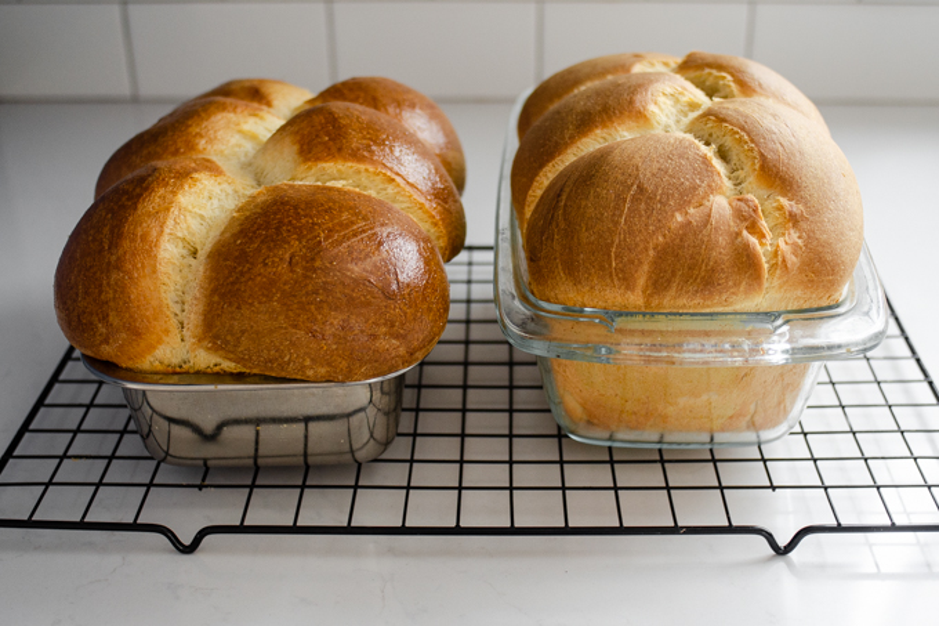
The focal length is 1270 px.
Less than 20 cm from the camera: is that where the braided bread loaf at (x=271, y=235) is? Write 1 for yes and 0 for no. 0
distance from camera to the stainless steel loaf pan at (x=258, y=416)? 44.4 cm
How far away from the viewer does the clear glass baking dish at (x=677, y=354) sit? 42.1 cm
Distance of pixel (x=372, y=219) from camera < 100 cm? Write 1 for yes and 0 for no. 1
